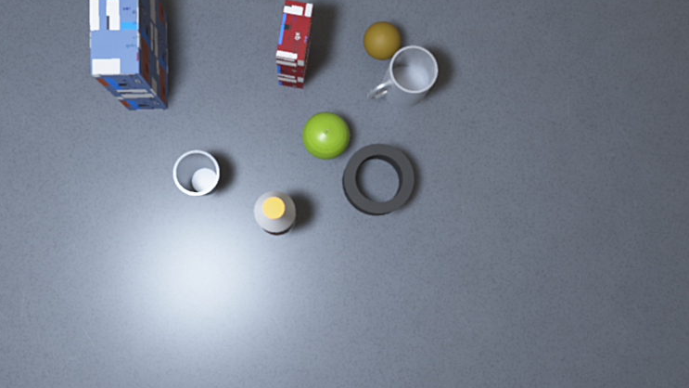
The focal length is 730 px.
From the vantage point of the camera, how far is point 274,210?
1.005 metres

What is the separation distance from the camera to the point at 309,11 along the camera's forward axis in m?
1.052

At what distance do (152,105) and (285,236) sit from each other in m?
0.294

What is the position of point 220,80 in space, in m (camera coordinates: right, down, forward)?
(-0.204, -0.186, 1.199)

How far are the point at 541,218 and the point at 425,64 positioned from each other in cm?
32.2

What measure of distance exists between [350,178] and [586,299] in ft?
1.454

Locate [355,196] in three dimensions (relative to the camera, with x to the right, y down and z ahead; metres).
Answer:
(0.018, 0.004, 1.144)

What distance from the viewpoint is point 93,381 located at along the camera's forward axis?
3.727 ft

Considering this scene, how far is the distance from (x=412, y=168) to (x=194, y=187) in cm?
35.1

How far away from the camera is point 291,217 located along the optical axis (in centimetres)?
105.2

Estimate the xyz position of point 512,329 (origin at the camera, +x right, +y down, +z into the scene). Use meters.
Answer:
(0.276, 0.223, 1.185)

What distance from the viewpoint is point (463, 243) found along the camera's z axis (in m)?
1.195

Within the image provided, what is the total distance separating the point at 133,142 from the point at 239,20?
10.40 inches

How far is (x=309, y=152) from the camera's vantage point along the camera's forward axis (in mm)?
1161

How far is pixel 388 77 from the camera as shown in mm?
1137

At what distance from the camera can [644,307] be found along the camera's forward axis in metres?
1.202

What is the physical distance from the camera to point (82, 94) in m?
1.182
